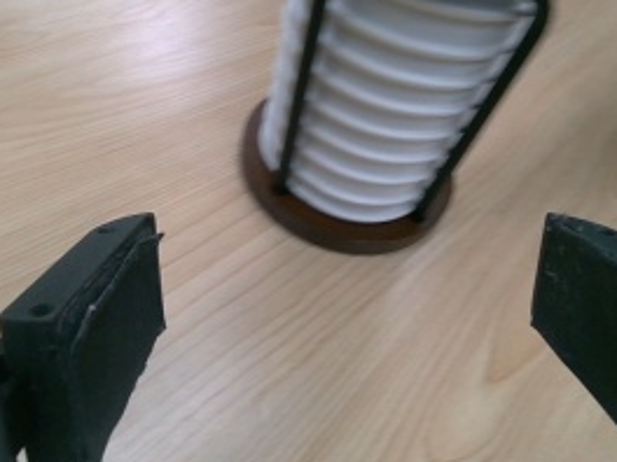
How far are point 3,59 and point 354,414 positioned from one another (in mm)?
242

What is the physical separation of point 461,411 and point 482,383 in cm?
1.6

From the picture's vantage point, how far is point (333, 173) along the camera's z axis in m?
0.203

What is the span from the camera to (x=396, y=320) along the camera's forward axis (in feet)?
0.695

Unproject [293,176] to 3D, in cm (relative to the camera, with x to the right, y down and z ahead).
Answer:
(-0.7, -2.4, 21.6)

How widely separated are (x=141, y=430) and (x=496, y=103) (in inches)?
6.43

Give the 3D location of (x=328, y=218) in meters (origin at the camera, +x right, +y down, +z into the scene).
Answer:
(0.009, -0.006, 0.222)

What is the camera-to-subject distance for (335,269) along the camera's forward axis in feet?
0.723

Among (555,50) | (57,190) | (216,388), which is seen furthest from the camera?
(555,50)

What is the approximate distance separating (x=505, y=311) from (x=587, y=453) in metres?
0.060

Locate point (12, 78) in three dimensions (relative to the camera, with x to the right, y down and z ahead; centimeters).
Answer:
(-14.9, -7.7, 24.7)

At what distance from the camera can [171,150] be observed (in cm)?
24.1

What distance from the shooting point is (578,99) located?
1.102 feet

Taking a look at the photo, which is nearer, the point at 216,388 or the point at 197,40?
the point at 216,388

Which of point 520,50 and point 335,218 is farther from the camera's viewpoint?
point 335,218

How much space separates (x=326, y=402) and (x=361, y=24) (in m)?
0.130

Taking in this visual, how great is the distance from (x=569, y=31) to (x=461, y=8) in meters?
0.305

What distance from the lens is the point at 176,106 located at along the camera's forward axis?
0.259 meters

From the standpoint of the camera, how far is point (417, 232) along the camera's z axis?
229 mm

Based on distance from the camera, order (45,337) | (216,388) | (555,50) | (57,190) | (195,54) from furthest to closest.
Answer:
(555,50), (195,54), (57,190), (216,388), (45,337)

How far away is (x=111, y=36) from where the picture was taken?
0.281 m

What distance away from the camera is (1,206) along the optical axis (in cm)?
20.5

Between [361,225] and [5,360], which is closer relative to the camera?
[5,360]
